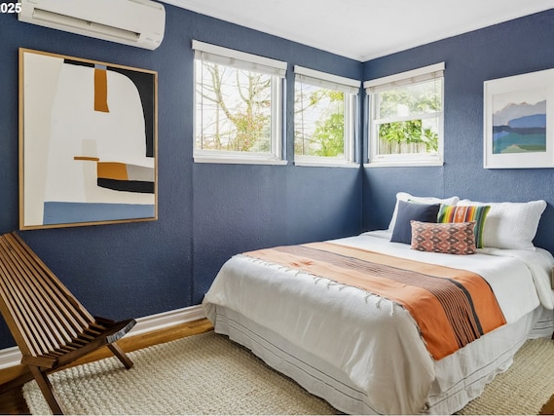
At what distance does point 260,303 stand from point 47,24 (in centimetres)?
224

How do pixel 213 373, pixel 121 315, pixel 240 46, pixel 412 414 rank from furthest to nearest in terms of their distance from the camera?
pixel 240 46, pixel 121 315, pixel 213 373, pixel 412 414

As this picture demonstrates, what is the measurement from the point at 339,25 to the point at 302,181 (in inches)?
58.9

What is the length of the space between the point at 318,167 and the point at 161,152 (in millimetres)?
1722

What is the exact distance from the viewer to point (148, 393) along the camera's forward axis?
224cm

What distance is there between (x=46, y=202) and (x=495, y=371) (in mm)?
2973

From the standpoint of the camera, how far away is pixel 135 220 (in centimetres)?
305

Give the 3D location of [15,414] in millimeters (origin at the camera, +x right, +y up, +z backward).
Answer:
(-1302, -1027, -2049)

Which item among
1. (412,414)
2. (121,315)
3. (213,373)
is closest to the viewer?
(412,414)

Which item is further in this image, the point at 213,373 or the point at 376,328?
the point at 213,373

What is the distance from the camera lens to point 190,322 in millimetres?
3328

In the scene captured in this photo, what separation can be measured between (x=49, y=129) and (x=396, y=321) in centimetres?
243

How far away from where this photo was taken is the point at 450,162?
3812 millimetres

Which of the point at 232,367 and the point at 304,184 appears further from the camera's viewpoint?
the point at 304,184

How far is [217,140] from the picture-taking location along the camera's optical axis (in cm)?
359

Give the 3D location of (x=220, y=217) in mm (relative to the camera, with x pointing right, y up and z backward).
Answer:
(-489, -84, -3519)

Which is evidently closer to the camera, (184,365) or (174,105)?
(184,365)

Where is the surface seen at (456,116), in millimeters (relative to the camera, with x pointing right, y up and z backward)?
(1691, 864, -3757)

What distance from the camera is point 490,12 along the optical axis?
332 centimetres

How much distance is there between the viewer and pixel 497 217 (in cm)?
316

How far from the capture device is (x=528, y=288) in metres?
2.63

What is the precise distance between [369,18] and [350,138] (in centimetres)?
142

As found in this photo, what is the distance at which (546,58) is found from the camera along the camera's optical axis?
124 inches
